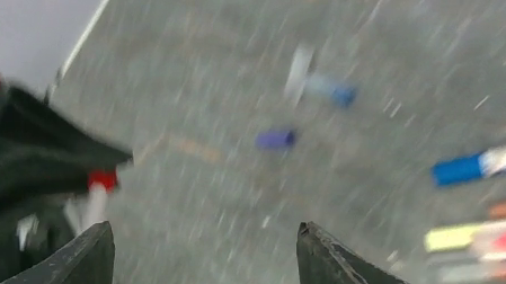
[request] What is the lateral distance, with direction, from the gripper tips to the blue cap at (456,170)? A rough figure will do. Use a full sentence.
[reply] Seen from the wrist camera, the blue cap at (456,170) is offset from the fingertips by 16 cm right.
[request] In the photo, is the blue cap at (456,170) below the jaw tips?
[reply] No.
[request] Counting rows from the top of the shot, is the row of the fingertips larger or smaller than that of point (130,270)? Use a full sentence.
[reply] The row number is smaller for the fingertips.
